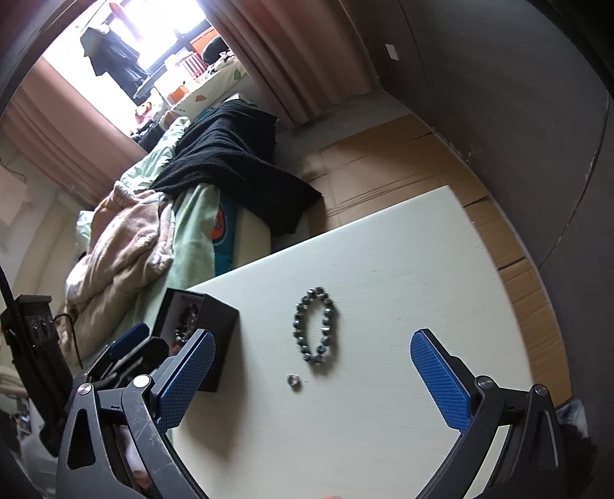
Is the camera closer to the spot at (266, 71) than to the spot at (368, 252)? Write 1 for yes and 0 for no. 0
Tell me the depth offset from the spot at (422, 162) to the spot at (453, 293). -0.633 m.
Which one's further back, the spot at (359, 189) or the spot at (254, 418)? The spot at (359, 189).
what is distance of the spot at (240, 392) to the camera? 0.236 m.
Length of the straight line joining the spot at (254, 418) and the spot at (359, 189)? 0.874 m.
